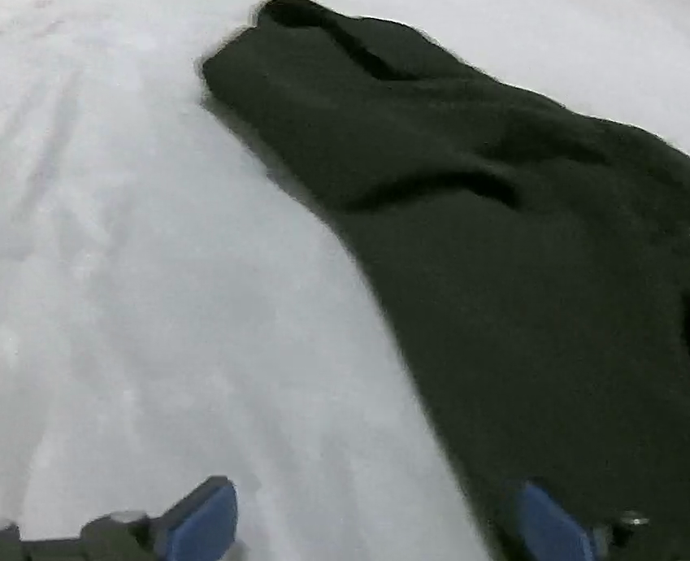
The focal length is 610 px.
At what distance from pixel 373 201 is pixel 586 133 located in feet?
0.458

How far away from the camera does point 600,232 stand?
26.2 cm

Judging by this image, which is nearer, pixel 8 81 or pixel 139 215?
pixel 139 215

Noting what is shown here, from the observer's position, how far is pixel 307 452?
0.191m

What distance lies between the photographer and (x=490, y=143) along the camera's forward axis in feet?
0.946

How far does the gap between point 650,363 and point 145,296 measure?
19.6 centimetres

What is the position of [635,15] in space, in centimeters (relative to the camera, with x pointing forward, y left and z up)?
(64.0, -35.0, 33.6)

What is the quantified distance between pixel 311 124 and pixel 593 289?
14.2 centimetres

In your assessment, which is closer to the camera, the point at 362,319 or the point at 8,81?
the point at 362,319

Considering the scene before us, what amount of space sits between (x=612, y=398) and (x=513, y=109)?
16.5 centimetres

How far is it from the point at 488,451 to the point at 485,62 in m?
0.317

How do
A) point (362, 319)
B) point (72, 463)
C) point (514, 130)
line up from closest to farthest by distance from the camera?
point (72, 463) < point (362, 319) < point (514, 130)

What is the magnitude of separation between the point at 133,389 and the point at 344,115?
0.151m

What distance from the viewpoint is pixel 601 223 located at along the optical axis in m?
0.265

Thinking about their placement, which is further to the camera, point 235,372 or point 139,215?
point 139,215

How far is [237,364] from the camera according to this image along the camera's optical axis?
0.685 feet

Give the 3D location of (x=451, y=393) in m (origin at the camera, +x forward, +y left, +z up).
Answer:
(0.209, -0.037, -0.039)

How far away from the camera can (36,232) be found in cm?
23.1

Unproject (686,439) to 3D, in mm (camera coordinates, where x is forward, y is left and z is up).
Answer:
(192, -125, -56)

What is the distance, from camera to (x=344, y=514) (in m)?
0.179

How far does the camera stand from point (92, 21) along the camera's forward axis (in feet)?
1.185

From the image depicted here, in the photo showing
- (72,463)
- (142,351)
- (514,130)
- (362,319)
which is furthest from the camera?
(514,130)

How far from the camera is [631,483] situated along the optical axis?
185 millimetres
